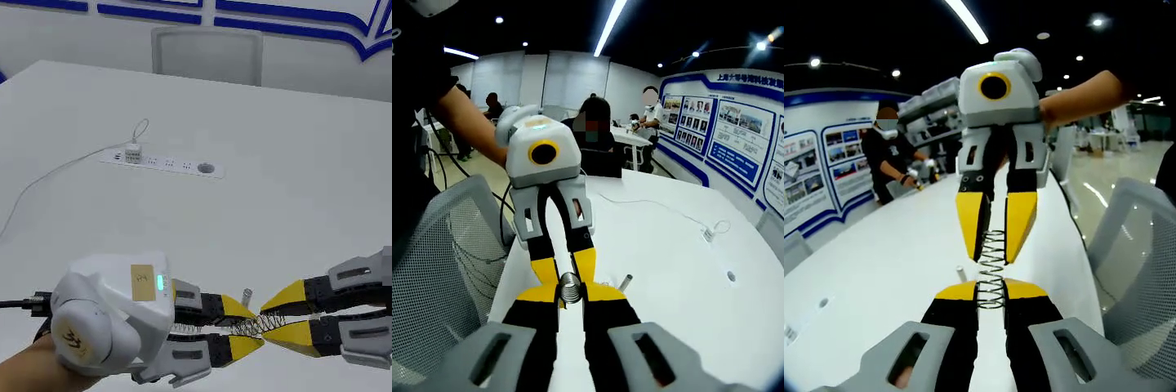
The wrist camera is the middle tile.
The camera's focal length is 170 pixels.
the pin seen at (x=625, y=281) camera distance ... 0.8 ft.
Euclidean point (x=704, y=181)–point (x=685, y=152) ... 2.7 ft.
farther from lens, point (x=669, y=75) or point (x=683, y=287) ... Point (x=669, y=75).
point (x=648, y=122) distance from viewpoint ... 7.8 ft.
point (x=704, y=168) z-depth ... 8.1 ft.
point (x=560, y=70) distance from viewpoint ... 12.0 ft.
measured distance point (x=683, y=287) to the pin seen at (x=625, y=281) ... 0.6 ft.
